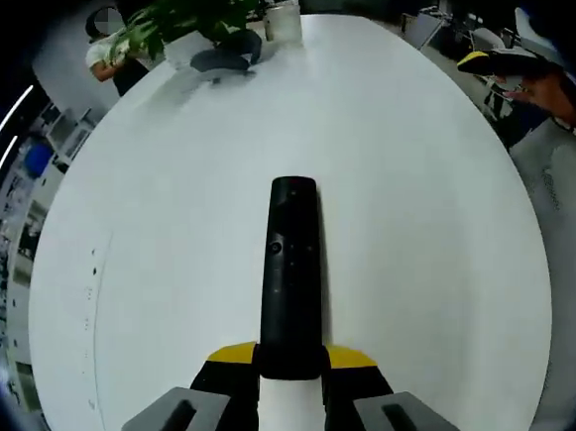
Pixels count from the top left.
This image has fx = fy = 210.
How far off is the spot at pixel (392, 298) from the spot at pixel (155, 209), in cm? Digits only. 25.1
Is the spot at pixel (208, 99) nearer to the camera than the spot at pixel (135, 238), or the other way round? spot at pixel (135, 238)
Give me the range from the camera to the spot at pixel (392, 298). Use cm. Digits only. 13.2
